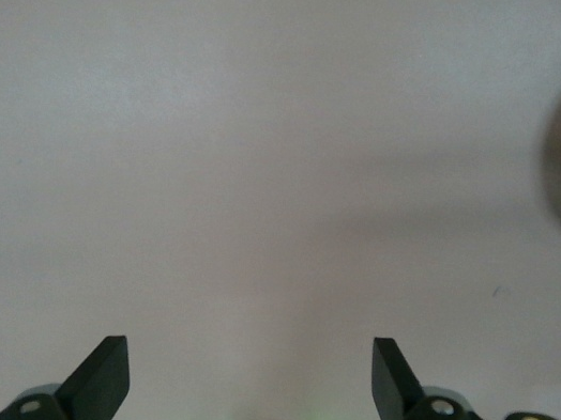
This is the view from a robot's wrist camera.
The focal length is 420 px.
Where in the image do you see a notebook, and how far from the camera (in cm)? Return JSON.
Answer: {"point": null, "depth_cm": null}
